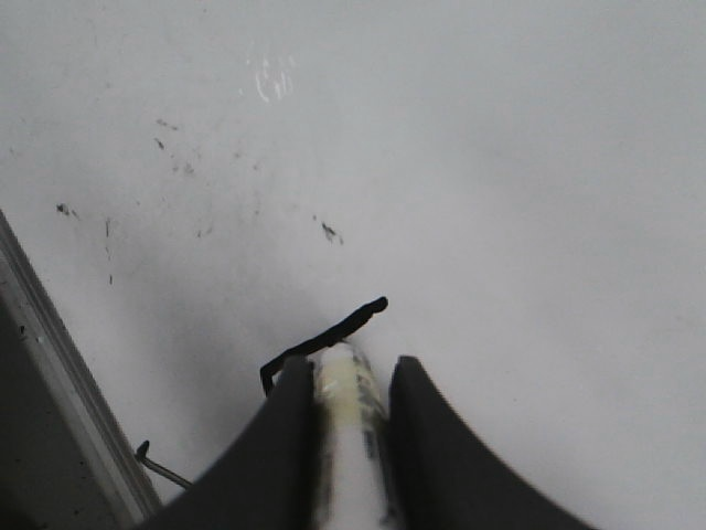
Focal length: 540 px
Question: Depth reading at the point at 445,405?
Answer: 92 mm

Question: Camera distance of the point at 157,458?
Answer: 210 mm

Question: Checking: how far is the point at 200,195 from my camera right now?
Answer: 211 mm

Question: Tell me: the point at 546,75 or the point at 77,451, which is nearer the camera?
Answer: The point at 546,75

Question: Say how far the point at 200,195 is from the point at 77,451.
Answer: 112 mm

